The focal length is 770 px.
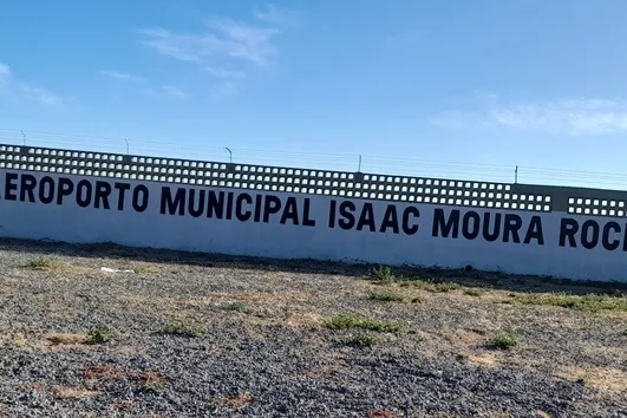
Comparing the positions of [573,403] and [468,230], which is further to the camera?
[468,230]

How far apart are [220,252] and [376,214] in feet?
14.2

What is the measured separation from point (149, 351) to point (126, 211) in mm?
14253

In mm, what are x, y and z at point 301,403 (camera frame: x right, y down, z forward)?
(-88, 1464, 5771)

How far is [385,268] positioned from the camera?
59.6ft

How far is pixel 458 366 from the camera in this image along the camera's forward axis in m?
7.42

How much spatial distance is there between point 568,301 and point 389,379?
8274mm

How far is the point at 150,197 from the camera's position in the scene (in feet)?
69.1

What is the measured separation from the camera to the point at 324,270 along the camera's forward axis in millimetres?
17851

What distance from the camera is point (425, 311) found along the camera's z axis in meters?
11.7

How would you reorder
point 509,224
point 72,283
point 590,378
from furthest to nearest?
1. point 509,224
2. point 72,283
3. point 590,378

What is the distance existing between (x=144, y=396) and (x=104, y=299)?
5.34 meters

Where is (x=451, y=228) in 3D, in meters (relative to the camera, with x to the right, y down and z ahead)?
(3.56, 0.50, 19.67)

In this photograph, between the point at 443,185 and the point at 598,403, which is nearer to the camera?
the point at 598,403

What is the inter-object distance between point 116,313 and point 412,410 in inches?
199

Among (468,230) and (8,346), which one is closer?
(8,346)

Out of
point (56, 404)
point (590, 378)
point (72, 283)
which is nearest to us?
point (56, 404)

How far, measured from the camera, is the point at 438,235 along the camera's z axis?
1968 centimetres

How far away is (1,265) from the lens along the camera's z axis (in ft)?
47.7

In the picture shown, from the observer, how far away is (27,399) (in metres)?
5.53

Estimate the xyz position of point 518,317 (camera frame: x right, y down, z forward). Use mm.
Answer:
(3159, 1661, 11691)

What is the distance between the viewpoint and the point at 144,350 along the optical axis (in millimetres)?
7438

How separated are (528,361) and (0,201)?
17.6m
